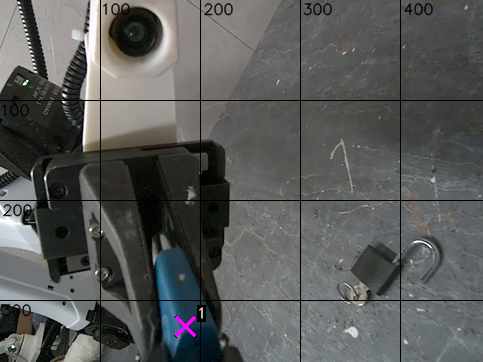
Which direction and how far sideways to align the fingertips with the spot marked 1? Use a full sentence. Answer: Lining my fingers up with the spot marked 1 takes a sideways move of 0.001m to the left.
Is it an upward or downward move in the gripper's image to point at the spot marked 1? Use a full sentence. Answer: To line up on the spot marked 1, the camera view shows the gripper should go up.
